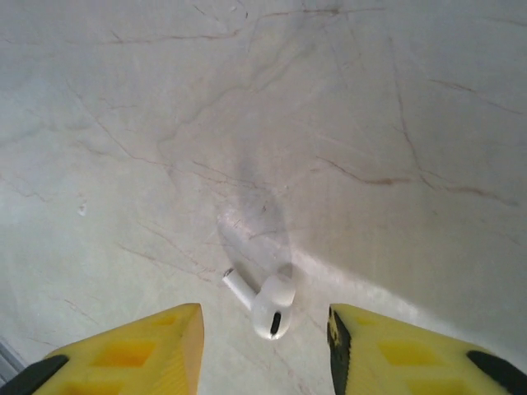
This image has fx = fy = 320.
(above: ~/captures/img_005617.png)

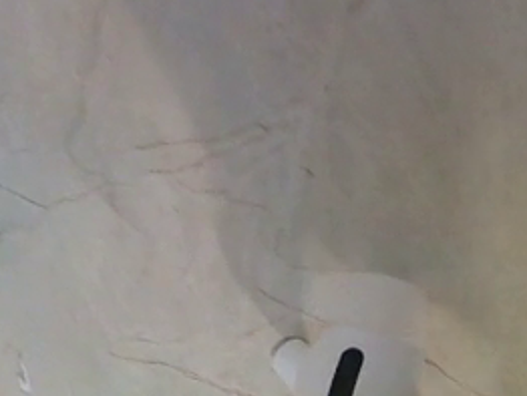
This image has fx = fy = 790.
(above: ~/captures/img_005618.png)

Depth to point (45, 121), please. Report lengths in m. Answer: approximately 0.149 m
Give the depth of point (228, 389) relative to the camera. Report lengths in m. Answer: approximately 0.137 m
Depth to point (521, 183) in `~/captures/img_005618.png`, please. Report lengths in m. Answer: approximately 0.086 m
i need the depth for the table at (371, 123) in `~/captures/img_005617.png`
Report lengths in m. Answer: approximately 0.099 m
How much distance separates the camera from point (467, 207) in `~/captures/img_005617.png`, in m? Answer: approximately 0.091 m
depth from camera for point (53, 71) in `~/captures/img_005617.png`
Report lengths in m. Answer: approximately 0.168 m
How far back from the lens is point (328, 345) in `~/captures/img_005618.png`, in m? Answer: approximately 0.112 m
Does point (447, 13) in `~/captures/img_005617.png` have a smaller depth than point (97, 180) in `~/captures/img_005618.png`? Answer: yes
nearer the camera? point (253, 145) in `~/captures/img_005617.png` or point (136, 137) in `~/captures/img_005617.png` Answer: point (253, 145) in `~/captures/img_005617.png`
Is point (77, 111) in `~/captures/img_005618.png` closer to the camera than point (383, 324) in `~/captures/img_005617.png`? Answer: no
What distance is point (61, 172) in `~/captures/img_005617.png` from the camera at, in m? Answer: approximately 0.183 m
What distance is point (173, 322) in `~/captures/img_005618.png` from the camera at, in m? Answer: approximately 0.142 m
